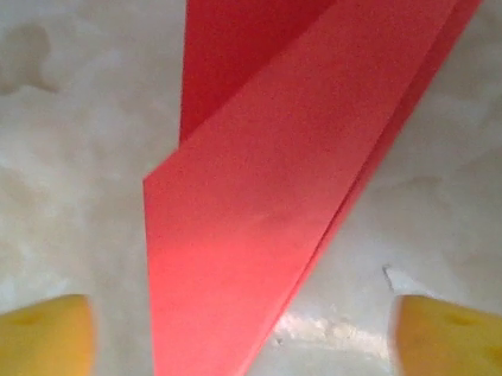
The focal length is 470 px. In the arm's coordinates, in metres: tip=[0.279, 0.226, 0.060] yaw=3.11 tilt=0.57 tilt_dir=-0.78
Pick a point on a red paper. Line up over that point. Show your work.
Red paper: pixel (317, 45)
Going straight down, the gripper lands at: (306, 260)
Error right in the picture ≈ 0.007 m
Error up in the picture ≈ 0.056 m
Picture right, in the arm's axes = (cos(yaw), sin(yaw)) = (cos(3.11), sin(3.11)) = (-1.000, 0.032)
Picture up, in the arm's axes = (-sin(yaw), cos(yaw)) = (-0.032, -1.000)
Move = error right · picture right + error up · picture up = 0.007 · (-1.000, 0.032) + 0.056 · (-0.032, -1.000) = (-0.009, -0.056) m
Target = tip + move = (0.279, 0.226) + (-0.009, -0.056) = (0.270, 0.170) m
Distance to move = √((-0.009)² + (-0.056)²) = 0.057 m
Lined up to begin with (within 0.02 m)? 0.057 ≥ 0.02, so no
